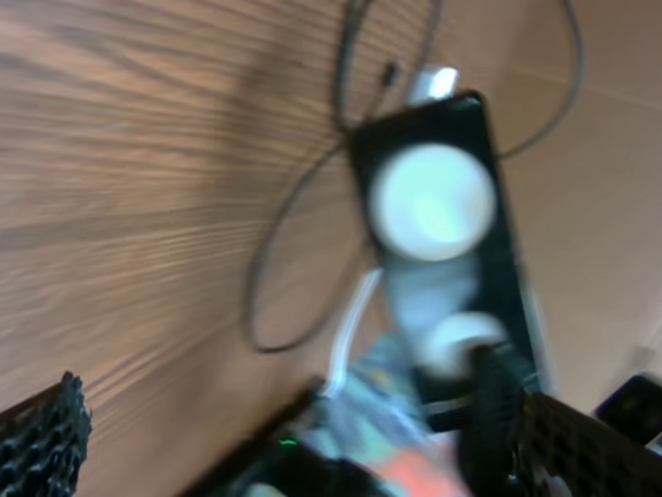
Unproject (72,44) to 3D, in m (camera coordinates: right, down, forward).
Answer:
(-0.091, -0.072, 0.151)

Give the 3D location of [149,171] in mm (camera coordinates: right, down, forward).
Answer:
(-86, -36, 207)

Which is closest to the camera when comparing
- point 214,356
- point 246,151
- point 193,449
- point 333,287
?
point 246,151

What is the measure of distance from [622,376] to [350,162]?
906 mm

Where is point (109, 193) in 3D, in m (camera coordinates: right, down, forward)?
(-0.098, -0.024, 0.192)

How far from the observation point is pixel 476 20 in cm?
57.7

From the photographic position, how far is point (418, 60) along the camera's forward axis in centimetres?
45.6

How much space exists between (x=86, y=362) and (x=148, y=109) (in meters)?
0.133

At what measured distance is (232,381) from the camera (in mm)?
397

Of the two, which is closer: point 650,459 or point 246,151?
point 650,459

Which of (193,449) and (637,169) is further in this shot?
(637,169)

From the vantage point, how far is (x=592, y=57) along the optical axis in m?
0.807

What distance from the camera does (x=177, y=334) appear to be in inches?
11.35

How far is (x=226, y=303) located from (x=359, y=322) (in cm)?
42.1

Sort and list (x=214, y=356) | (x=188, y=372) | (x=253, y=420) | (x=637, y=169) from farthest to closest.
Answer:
(x=637, y=169)
(x=253, y=420)
(x=214, y=356)
(x=188, y=372)

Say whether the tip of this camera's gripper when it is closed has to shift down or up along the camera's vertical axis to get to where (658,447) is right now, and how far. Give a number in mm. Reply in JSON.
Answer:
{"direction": "down", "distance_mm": 64}

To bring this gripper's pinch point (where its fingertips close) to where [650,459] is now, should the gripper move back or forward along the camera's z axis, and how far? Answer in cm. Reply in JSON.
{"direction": "back", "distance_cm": 2.8}

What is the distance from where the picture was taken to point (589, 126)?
82.7cm

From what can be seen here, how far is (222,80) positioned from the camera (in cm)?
22.5

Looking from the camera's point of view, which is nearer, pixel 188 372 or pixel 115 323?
pixel 115 323

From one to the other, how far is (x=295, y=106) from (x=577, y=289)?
2.586ft

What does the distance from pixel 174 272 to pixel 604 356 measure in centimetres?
90.2

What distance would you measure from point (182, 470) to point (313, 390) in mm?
286

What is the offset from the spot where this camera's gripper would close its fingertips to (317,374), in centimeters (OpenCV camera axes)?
(-1.3, 15.0, 55.8)

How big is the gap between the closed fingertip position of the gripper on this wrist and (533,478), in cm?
4.9

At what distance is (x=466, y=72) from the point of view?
63.9cm

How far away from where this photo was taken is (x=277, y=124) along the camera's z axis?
28.6cm
